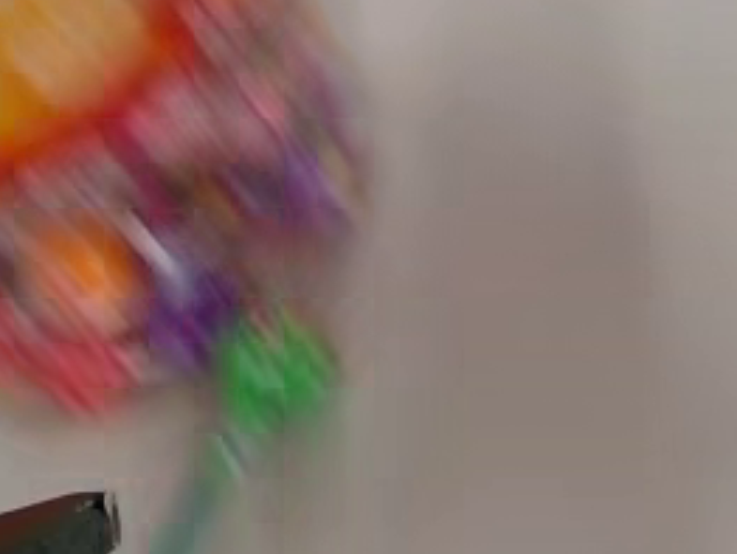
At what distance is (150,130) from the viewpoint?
0.213m

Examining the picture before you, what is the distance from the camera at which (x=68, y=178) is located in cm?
21.0

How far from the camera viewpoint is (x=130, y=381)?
24.4 cm

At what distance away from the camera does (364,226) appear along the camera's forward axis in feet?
0.902

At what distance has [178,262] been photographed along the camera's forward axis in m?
0.233

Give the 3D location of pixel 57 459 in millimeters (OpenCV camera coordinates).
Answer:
(-73, 43, 265)

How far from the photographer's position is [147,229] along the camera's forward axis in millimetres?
226

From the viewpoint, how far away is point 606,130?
0.919ft

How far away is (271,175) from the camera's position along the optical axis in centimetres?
23.9

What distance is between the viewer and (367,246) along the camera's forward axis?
0.913 ft
